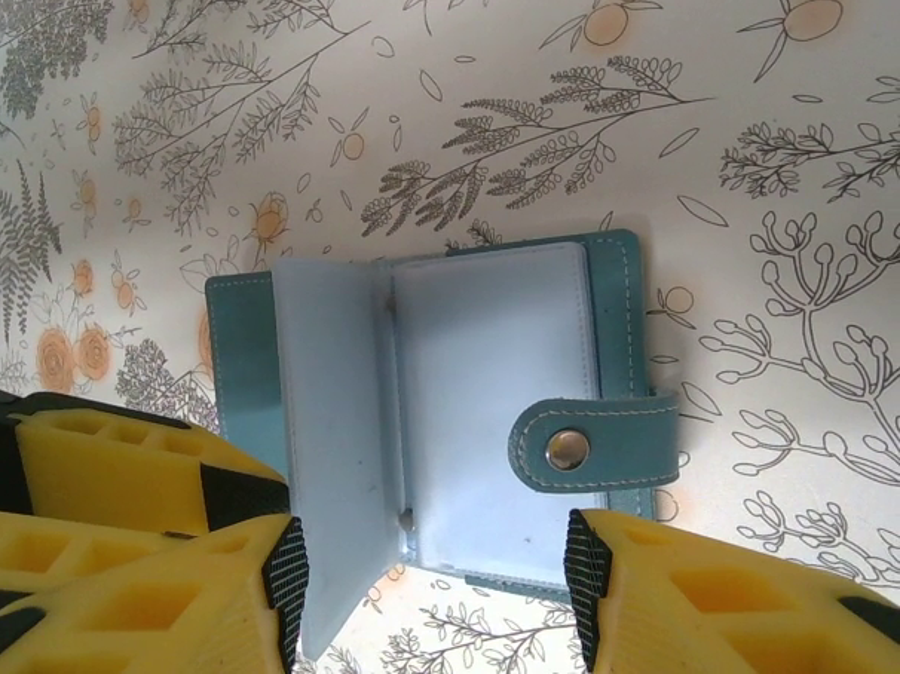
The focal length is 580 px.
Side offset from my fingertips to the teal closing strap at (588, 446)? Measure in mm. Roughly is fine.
right 34 millimetres
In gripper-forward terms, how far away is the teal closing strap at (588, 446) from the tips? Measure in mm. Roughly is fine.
34 millimetres
